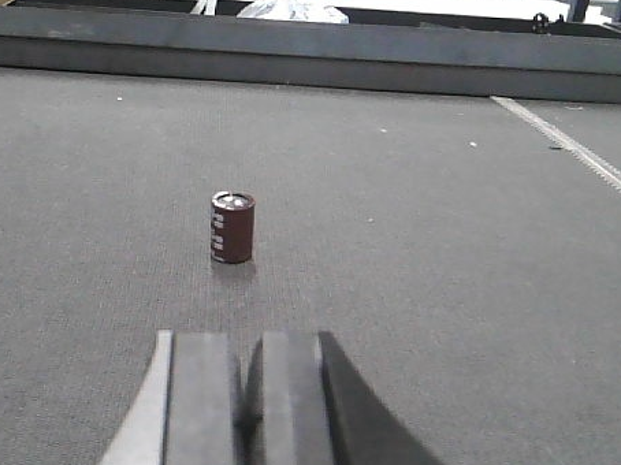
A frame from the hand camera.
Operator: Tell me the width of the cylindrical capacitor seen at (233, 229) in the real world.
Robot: 0.028 meters
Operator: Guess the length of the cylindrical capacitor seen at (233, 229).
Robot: 0.047 meters
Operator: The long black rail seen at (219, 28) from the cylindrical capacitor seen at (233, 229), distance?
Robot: 0.504 meters
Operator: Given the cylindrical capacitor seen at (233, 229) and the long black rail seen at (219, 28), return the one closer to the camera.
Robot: the cylindrical capacitor
